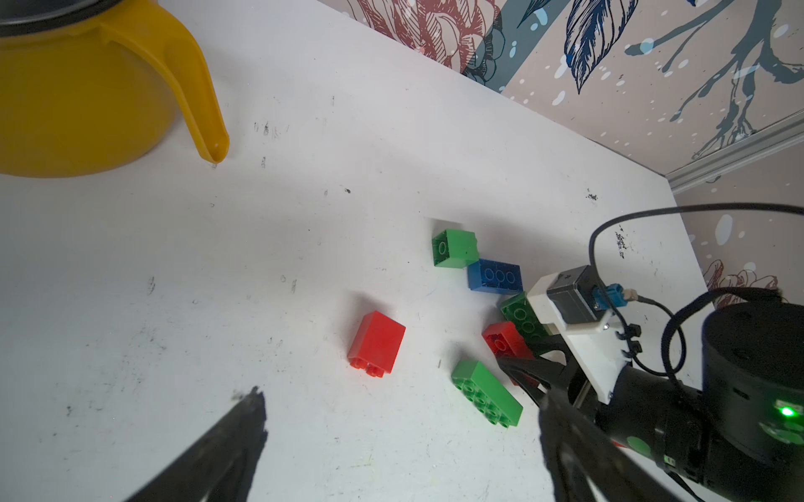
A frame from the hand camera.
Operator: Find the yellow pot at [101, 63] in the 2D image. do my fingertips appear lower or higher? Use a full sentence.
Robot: In the 2D image, the fingertips appear lower than the yellow pot at [101, 63].
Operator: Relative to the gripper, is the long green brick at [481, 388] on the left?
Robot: no
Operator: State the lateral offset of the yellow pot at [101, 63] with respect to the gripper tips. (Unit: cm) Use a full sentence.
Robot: The lateral move that lines the hand up with the yellow pot at [101, 63] is 16.0 centimetres to the left.
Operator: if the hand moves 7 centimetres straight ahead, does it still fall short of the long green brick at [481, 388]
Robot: yes
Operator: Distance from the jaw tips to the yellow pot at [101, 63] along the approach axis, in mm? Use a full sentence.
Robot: Depth-wise, along the approach, the yellow pot at [101, 63] lies in front of the fingers by 114 millimetres.
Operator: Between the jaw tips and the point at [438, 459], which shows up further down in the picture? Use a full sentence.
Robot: The point at [438, 459] is further down in the picture.
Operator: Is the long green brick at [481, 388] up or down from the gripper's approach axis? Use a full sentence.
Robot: For pointing at the long green brick at [481, 388], the required vertical shift in the end effector's frame is down.
